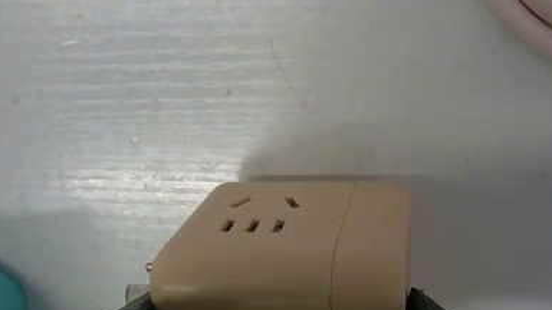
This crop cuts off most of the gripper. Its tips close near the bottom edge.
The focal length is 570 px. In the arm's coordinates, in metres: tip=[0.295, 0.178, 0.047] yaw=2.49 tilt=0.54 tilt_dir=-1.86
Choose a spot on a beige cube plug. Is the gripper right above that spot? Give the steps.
Beige cube plug: pixel (278, 287)
Where the gripper would land: (287, 305)
Offset right in the picture: about 0.004 m
Offset up in the picture: about 0.017 m
Picture right, in the arm's axes = (cos(yaw), sin(yaw)) = (cos(2.49), sin(2.49)) = (-0.795, 0.606)
Picture up, in the arm's axes = (-sin(yaw), cos(yaw)) = (-0.606, -0.795)
Move = offset right * picture right + offset up * picture up = 0.004 * (-0.795, 0.606) + 0.017 * (-0.606, -0.795) = (-0.013, -0.011) m
Target = tip + move = (0.295, 0.178) + (-0.013, -0.011) = (0.282, 0.167) m
Distance to move = sqrt((-0.013)^2 + (-0.011)^2) = 0.017 m
Lined up (within 0.02 m)? 0.017 < 0.02, so yes
